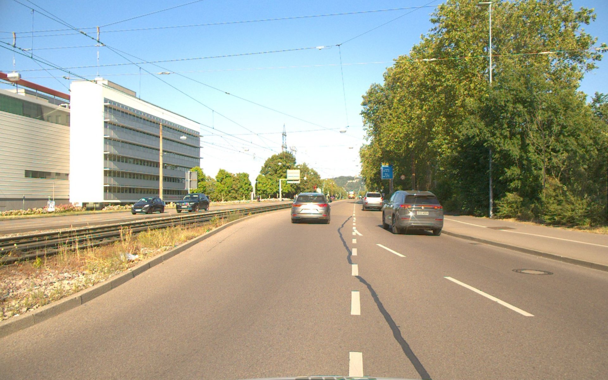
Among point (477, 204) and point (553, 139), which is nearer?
point (553, 139)

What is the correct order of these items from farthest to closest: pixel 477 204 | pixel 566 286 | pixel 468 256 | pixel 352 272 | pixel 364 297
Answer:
pixel 477 204 > pixel 468 256 > pixel 352 272 > pixel 566 286 > pixel 364 297

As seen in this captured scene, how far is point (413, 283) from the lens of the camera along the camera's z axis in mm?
8713

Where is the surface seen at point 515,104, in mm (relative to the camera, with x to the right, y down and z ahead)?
(10017, -3837, 24844)

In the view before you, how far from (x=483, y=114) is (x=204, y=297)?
24.9 meters

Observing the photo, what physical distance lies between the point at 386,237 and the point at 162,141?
200 feet

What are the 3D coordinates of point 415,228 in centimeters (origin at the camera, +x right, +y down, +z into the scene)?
(394, 148, 1894)

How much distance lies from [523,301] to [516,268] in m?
3.56

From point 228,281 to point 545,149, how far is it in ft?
74.2

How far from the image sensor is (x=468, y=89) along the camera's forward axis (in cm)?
3349

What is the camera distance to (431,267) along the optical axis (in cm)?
1061

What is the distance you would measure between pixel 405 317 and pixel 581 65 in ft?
97.8

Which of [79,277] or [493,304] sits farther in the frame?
[79,277]

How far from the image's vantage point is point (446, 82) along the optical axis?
30.6 metres

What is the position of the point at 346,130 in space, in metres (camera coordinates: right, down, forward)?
(3.88, -5.46, 52.46)

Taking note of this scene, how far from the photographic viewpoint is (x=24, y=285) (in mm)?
8287

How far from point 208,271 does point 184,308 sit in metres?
3.00

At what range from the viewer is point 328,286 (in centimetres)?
822

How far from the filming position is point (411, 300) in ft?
24.0

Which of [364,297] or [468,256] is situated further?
[468,256]

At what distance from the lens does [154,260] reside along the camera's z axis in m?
10.0

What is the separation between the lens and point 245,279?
876cm

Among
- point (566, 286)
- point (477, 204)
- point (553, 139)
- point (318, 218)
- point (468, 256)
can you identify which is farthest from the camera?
point (477, 204)
